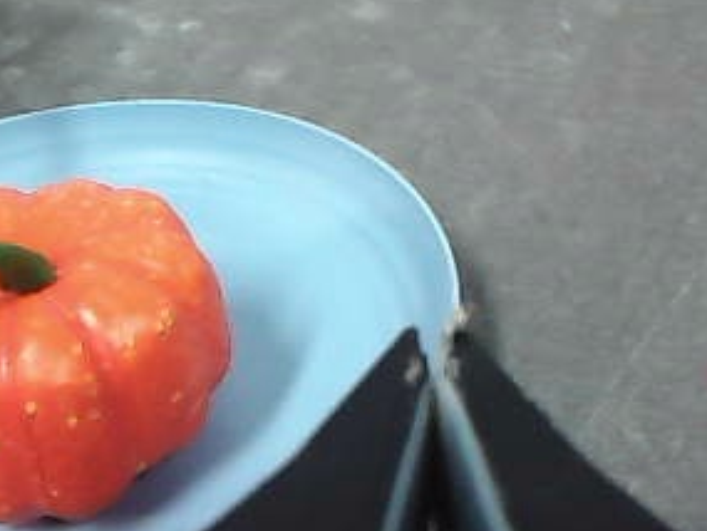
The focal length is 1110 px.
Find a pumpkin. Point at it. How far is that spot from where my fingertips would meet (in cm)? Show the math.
Where the fingertips would meet: pixel (433, 356), depth ≈ 13.4 cm
Pumpkin: pixel (50, 351), depth ≈ 23.2 cm
Forward = object depth − fingertip depth = 23.2 − 13.4 = 9.8 cm
Right of the fingertips ≈ -7.9 cm
Down from the fingertips ≈ 1.8 cm
Straight-line distance = √(forward² + right² + down²) = √(9.8² + (-7.9)² + 1.8²) = 12.7 cm
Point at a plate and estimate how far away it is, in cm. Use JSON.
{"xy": [291, 194], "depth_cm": 35.0}
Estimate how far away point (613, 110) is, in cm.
40.6
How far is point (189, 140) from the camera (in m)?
0.364
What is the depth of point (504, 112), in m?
0.406
